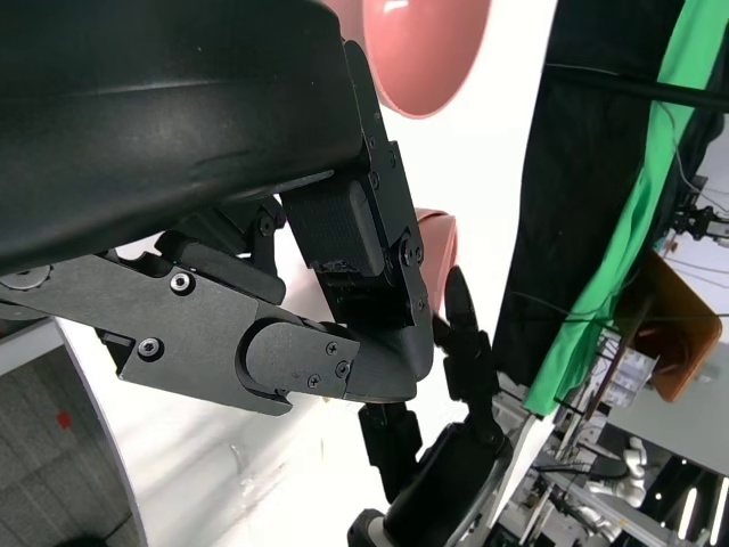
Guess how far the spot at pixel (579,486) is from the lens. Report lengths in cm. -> 262.6 cm.
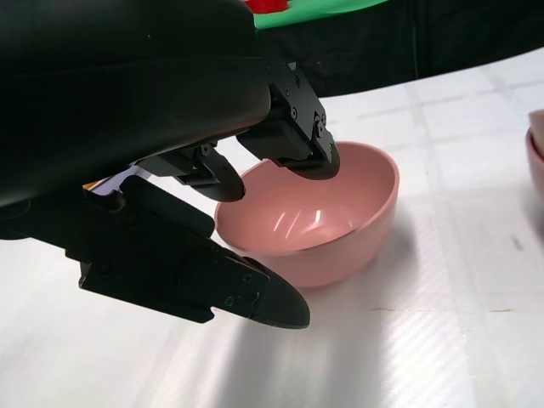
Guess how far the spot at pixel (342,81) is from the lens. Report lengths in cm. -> 67.2 cm.
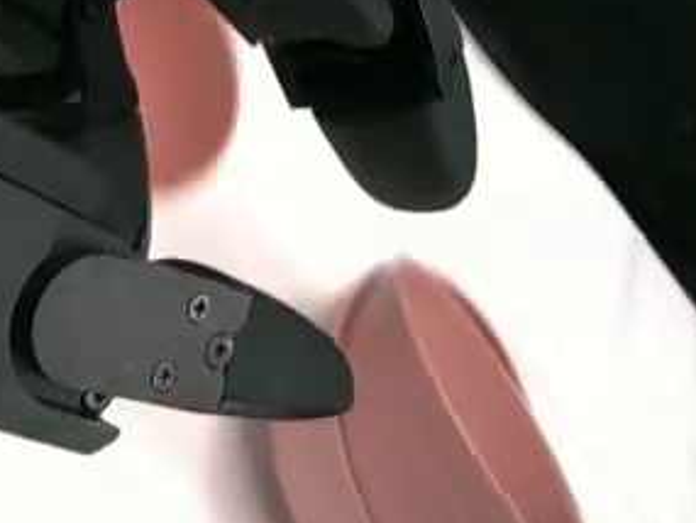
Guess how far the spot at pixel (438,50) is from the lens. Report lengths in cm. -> 13.3 cm.
